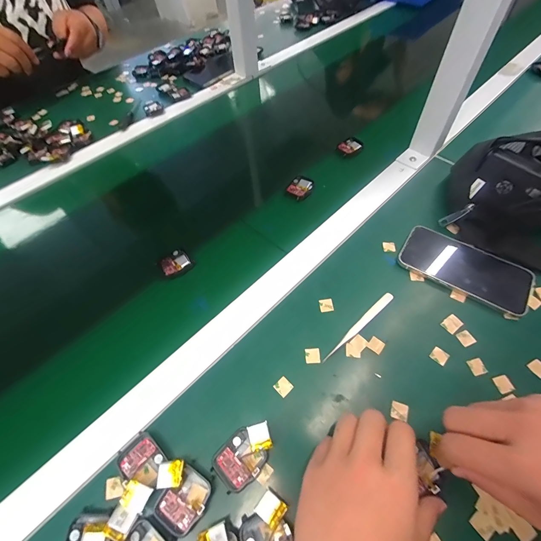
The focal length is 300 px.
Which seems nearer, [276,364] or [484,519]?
[484,519]

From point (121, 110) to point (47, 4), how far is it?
0.326 m

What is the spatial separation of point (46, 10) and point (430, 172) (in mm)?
911

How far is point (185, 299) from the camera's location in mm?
717

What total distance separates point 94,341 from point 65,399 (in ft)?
0.375

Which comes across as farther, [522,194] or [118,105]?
[118,105]

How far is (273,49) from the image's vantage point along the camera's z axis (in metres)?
0.873

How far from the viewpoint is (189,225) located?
1.122m

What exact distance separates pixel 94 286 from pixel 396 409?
969 millimetres

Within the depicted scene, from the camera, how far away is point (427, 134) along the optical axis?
469 mm

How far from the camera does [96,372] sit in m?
0.554

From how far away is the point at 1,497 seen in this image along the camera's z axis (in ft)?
1.150

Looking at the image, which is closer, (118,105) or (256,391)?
(256,391)

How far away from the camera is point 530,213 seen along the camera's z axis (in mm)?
341

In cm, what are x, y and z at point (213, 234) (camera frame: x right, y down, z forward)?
(-21.9, -14.1, 114.9)

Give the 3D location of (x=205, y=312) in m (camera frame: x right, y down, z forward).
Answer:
(-0.157, 0.101, 0.725)

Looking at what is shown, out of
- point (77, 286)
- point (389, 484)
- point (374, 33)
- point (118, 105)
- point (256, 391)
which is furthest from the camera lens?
point (374, 33)

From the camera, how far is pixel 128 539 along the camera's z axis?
23.6 cm

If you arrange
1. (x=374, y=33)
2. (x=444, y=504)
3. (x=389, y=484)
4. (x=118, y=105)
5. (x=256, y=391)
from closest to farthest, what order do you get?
(x=389, y=484) < (x=444, y=504) < (x=256, y=391) < (x=118, y=105) < (x=374, y=33)

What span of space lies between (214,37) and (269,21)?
220 mm

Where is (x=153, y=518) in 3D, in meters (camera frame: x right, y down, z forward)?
(-0.096, 0.204, 0.245)

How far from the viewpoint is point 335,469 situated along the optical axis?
22.0 centimetres

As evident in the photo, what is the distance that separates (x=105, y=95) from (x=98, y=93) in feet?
0.062
